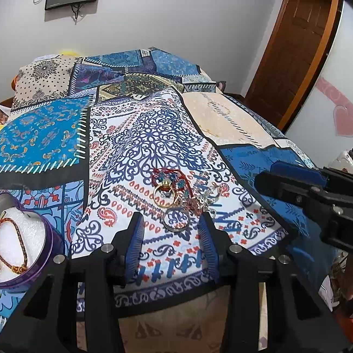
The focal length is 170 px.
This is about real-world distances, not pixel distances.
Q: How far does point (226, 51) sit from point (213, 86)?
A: Roughly 141.1 centimeters.
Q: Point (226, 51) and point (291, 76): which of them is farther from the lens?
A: Point (226, 51).
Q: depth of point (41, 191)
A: Roughly 15.6 centimeters.
